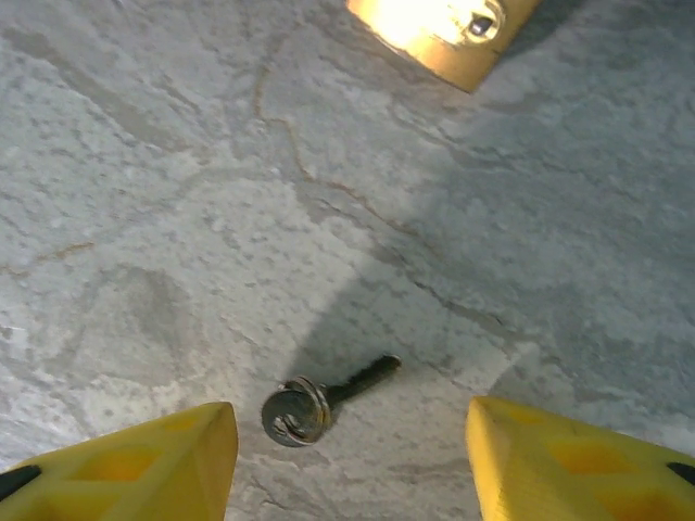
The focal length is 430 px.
Question: How far into the scene is the small dark key at (315, 402), counting from the camera? (Unit: cm)
Answer: 9.4 cm

Question: How far into the scene is the padlock at (445, 27), counting from the camera? (Unit: cm)
Answer: 7.1 cm

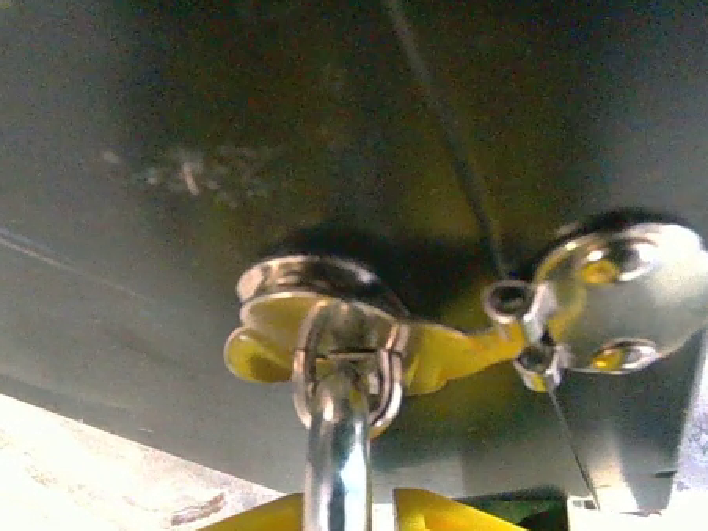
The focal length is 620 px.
Question: How far into the scene is the surface at (575, 264), counting from the camera? (Unit: cm)
Answer: 5.8 cm

Question: How far into the scene is the surface at (72, 505), counting from the camera? (Unit: cm)
Answer: 13.9 cm

